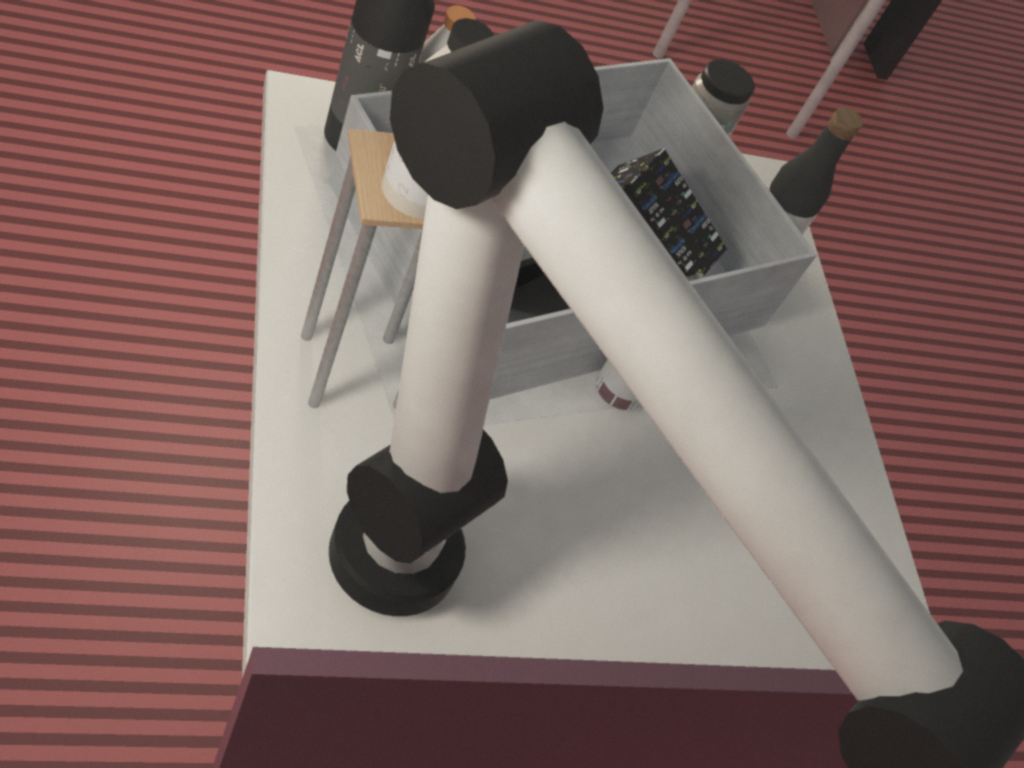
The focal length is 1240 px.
The camera is separated from the spot at [683, 64] by 304 centimeters.
The spot at [624, 407] has a depth from the camera of 123 centimeters.
As for the spot at [606, 388] and the spot at [645, 138], the farther away is the spot at [645, 138].
The actual distance between the spot at [767, 767] and the spot at [633, 179] is close to 58 centimeters.
Given the spot at [767, 767] and the spot at [943, 612], the farther one from the lens is the spot at [943, 612].
The camera depth at the spot at [633, 179] is 125 centimeters.
The spot at [606, 388] and the spot at [683, 64] sit about 201 centimeters from each other.
